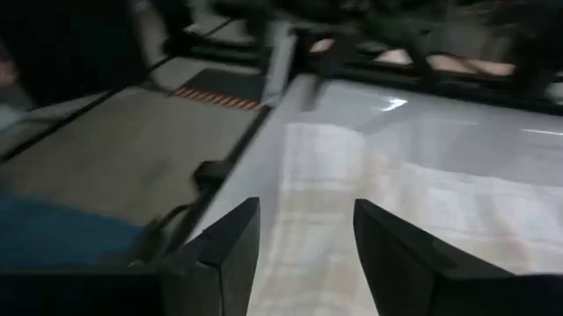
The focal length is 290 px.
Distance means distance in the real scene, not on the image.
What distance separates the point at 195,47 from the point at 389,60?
0.352 meters

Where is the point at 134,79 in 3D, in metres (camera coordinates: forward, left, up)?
(1.941, 1.027, 0.549)

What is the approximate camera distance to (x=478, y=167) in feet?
1.049

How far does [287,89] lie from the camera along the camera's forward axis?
450 millimetres

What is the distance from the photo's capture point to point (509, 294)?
4.4 centimetres

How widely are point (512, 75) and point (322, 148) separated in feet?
1.179

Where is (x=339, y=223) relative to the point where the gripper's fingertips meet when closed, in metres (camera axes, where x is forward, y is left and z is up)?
(0.153, -0.041, -0.040)

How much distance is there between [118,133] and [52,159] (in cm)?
32.7

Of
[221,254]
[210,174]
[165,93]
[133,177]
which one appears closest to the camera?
[221,254]

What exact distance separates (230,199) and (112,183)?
1280mm

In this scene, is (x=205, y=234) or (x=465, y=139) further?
(x=465, y=139)

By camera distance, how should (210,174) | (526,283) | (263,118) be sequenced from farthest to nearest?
(263,118)
(210,174)
(526,283)

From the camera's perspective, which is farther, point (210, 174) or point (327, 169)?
point (210, 174)

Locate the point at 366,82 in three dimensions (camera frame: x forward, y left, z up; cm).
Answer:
(46.1, -13.3, 12.5)

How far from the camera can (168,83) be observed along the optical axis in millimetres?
2021

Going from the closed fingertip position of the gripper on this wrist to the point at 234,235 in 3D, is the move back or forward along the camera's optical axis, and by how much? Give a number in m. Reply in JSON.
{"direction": "back", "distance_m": 0.037}

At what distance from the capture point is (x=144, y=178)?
134.4 centimetres

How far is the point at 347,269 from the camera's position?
0.752 feet

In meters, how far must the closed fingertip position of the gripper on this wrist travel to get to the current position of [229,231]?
0.042

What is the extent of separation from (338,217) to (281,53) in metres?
0.277

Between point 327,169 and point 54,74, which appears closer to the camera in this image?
point 327,169

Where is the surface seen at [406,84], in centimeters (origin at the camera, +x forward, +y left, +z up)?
(44.4, -19.1, 11.7)

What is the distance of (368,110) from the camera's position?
1.329ft

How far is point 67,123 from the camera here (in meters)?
1.664

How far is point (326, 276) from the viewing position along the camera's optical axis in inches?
8.88

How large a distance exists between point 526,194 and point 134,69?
2.153 m

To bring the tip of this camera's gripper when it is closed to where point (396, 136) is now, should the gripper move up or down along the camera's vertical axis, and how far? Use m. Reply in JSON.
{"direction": "up", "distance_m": 0.048}
